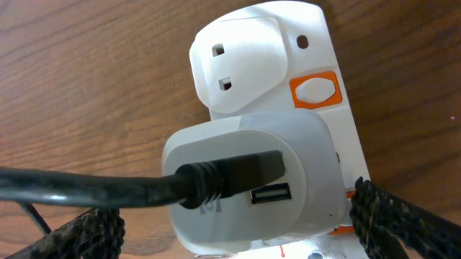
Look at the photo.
the white adapter at (226, 227) fingertip range ... 0.6 inches
